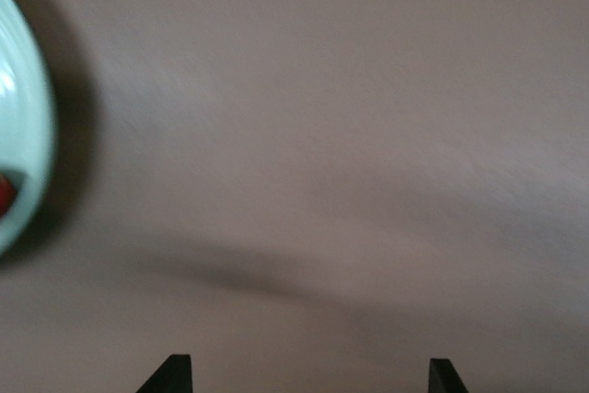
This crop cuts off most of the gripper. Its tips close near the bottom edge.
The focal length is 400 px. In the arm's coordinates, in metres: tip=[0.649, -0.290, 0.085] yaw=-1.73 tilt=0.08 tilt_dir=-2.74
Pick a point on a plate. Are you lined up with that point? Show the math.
Plate: pixel (26, 97)
Spot straight below the gripper: (313, 306)
Gap right in the image ≈ -0.150 m
Gap up in the image ≈ 0.125 m
Image right, in the arm's axes = (cos(yaw), sin(yaw)) = (cos(-1.73), sin(-1.73)) = (-0.159, -0.987)
Image up, in the arm's axes = (-sin(yaw), cos(yaw)) = (0.987, -0.159)
Move = gap right × image right + gap up × image up = -0.150 × (-0.159, -0.987) + 0.125 × (0.987, -0.159) = (0.147, 0.128) m
Target = tip + move = (0.649, -0.290) + (0.147, 0.128) = (0.796, -0.162) m
Length of the move = √(0.147² + 0.128²) = 0.195 m
Lined up (within 0.02 m)? 0.195 ≥ 0.02, so no
